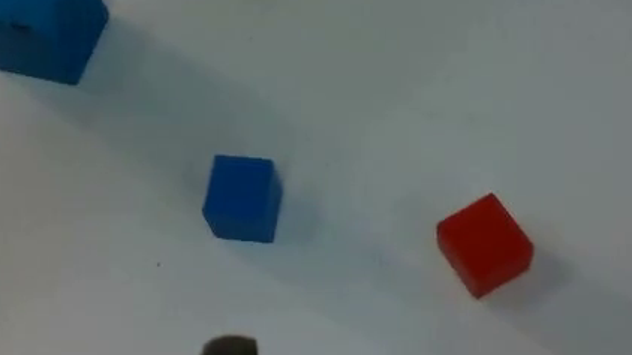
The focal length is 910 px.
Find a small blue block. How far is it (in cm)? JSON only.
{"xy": [33, 11], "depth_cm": 43.5}
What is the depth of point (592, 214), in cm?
40.4
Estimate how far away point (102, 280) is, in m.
0.42
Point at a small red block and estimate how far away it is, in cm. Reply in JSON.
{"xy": [488, 250], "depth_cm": 37.3}
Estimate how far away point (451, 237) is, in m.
0.38
